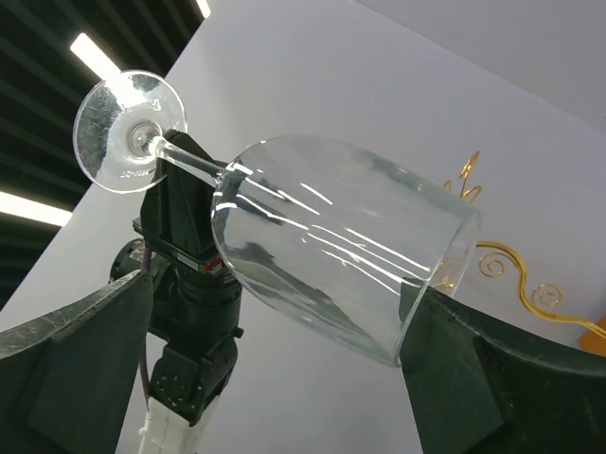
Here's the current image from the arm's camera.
I need to know: is the spot at pixel 508,65 nearer the camera than the spot at pixel 99,396 is? Answer yes or no.

No

What depth does the camera see the spot at pixel 6,238 at? Round it.

214 cm

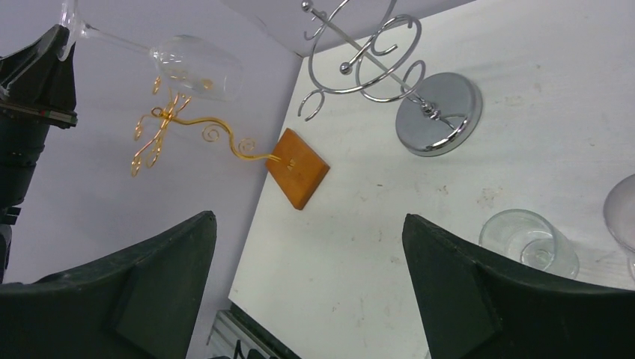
I need to know: is the spot at pixel 22,182 nearer the camera than the spot at pixel 431,180 is? Answer yes or no.

Yes

What depth does the camera see the spot at pixel 105,55 at? Round it.

65 cm

